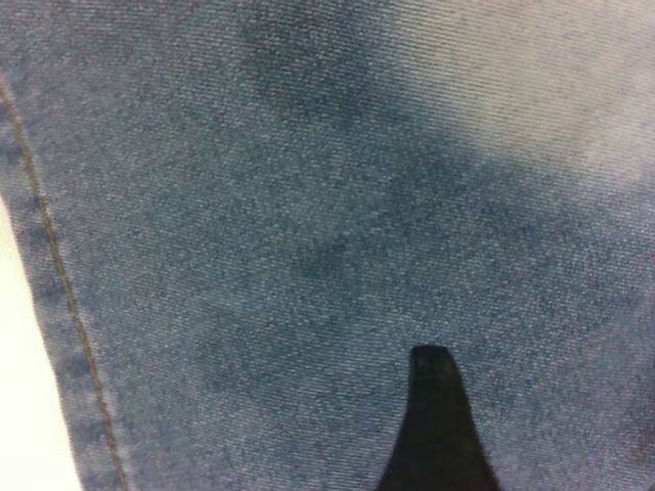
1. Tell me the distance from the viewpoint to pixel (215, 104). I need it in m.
about 0.19 meters
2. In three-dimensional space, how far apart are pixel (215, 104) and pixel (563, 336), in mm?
about 128 millimeters
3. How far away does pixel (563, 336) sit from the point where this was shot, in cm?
about 20 centimeters
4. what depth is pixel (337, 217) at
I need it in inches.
about 8 inches
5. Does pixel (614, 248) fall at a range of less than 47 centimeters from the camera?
yes
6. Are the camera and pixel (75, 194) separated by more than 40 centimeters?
no
